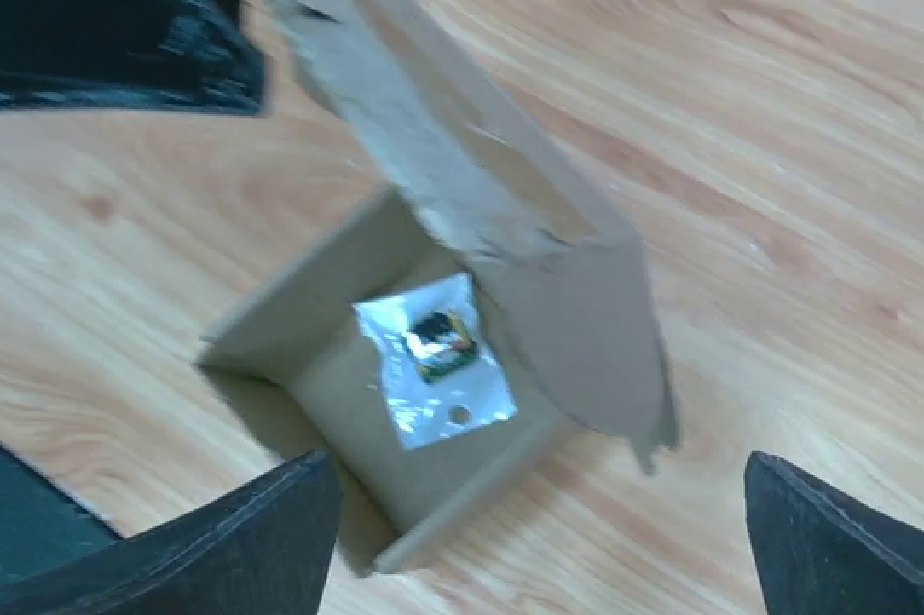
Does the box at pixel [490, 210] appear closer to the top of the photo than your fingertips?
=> yes
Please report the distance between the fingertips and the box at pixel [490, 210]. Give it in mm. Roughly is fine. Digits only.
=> 53
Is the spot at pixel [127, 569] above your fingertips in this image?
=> no
